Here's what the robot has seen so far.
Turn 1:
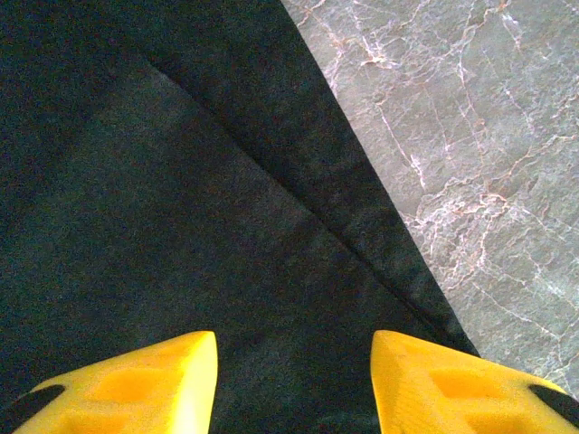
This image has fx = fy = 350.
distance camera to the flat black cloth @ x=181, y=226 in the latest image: 12.3 cm
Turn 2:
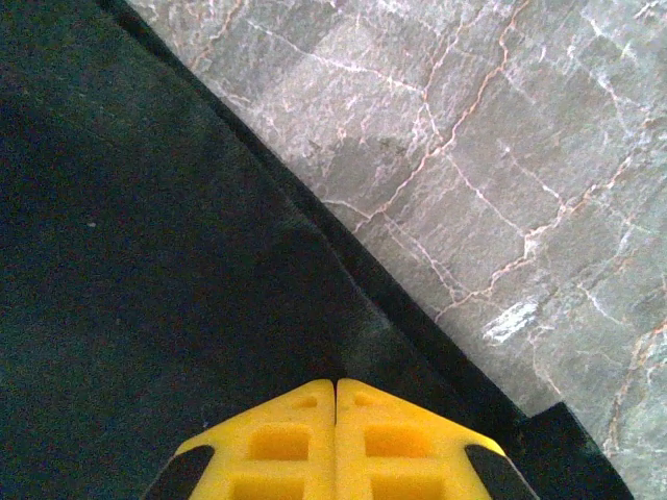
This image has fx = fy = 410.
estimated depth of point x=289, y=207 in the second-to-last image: 12.3 cm
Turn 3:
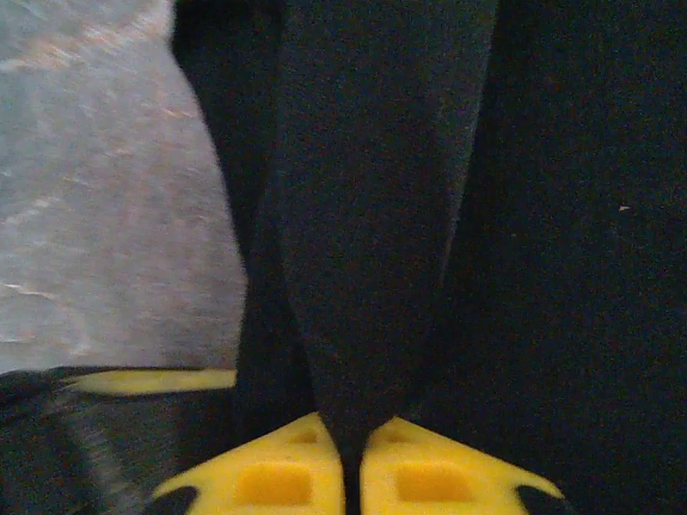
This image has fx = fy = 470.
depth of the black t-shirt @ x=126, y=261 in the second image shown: 9.3 cm
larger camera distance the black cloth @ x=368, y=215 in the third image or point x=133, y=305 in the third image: point x=133, y=305 in the third image
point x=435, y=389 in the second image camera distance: 9.6 cm
